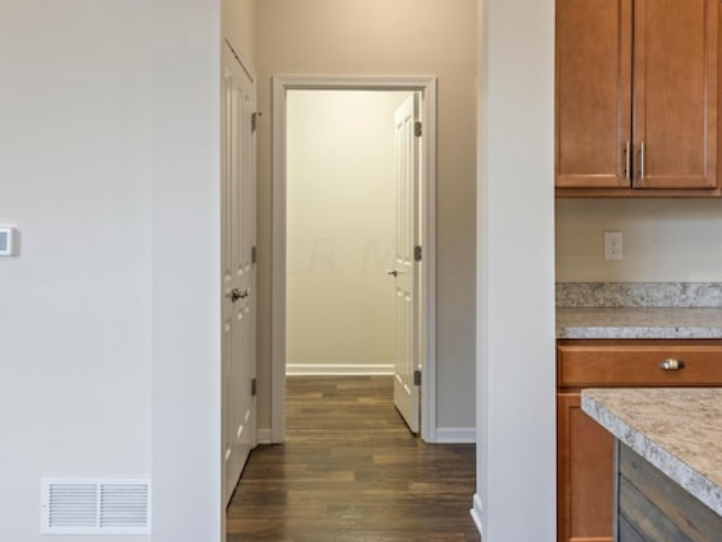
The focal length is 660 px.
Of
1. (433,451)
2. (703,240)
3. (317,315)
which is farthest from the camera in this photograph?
(317,315)

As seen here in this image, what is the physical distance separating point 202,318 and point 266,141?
6.15 feet

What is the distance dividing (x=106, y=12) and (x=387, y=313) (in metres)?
3.82

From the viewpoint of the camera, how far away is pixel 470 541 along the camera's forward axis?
2617 millimetres

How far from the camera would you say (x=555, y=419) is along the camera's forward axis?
215 centimetres

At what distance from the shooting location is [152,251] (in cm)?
206

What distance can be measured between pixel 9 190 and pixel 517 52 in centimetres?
175

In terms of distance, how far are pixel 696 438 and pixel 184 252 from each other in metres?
1.53

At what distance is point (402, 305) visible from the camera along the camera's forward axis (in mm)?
4270

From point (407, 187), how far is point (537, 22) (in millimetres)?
2055

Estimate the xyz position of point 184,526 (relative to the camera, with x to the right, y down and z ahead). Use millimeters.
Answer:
(-558, 804, 2105)

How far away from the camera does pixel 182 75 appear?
6.65 ft

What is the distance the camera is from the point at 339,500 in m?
3.00

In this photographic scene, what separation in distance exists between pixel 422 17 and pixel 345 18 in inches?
17.4

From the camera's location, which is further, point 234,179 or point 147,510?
point 234,179

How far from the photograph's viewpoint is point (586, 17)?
2303 mm

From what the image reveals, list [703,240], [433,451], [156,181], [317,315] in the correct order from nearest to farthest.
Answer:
[156,181] < [703,240] < [433,451] < [317,315]

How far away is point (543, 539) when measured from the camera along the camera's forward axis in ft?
7.07

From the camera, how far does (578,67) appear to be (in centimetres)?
231

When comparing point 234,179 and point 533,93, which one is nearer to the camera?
point 533,93

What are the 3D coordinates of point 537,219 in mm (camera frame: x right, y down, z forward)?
(571, -167, 2118)

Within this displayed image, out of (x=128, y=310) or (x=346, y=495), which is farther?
(x=346, y=495)

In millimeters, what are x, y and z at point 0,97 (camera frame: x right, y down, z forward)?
(-1218, -585, 2225)
